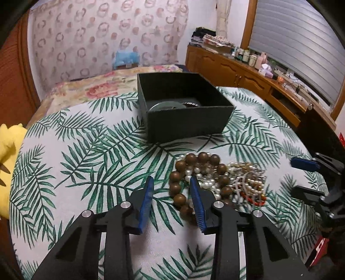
which is deeper point (267,176) or point (225,51)
point (225,51)

Find the distance between point (144,256) and the camera.
9.6 centimeters

Which is farther from the spot the photo was taken from, point (152,34) or point (257,138)?
point (152,34)

I'd like the distance from the camera to point (220,210).
7.0 centimeters

Length of the straight line joining point (225,51) and point (267,176)?
178.8 centimeters

